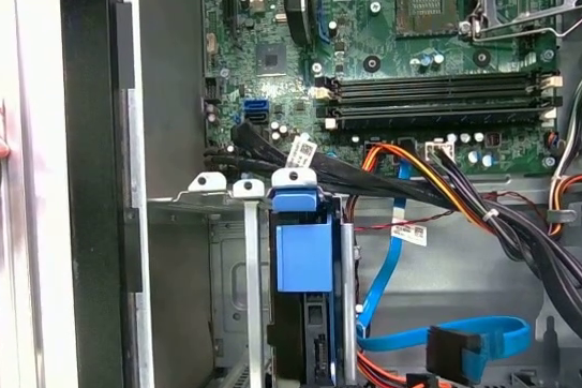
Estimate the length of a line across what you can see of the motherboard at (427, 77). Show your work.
Actual size ≈ 23.7 cm
Edges: (205, 77), (558, 77)
Size in pixels = 558 - 205 = 353 px
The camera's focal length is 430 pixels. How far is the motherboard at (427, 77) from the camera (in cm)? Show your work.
Depth = focal length × actual size / size in pixels = 430 × 23.7 / 353 = 28.9 cm
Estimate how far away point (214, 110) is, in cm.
30.3
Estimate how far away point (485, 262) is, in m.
0.314
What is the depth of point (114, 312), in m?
0.156
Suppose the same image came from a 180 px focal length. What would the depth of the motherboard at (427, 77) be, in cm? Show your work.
Depth = focal length × actual size / size in pixels = 180 × 23.7 / 353 = 12.1 cm
